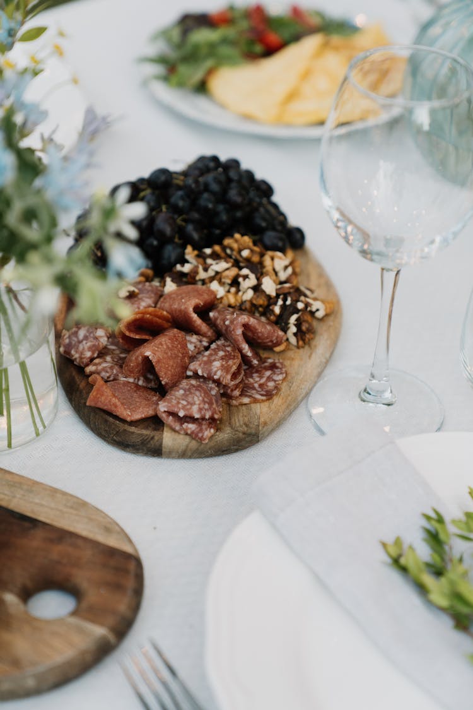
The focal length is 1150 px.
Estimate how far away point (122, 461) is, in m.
0.668
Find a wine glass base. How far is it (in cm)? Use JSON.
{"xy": [388, 416], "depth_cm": 69.7}
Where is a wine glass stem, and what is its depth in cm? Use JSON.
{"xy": [382, 345], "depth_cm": 68.7}
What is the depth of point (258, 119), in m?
0.936
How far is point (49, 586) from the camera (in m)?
0.577
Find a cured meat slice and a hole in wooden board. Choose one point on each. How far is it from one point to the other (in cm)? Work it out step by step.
Cured meat slice: at (246, 331), depth ≈ 70.8 cm
Hole in wooden board: at (51, 604), depth ≈ 57.5 cm
Offset across the image ≈ 17.0 cm
Depth offset = 70.8 - 57.5 = 13.3 cm
Distance = √(offset across the image² + depth offset²) = √(17.0² + 13.3²) = 21.6 cm
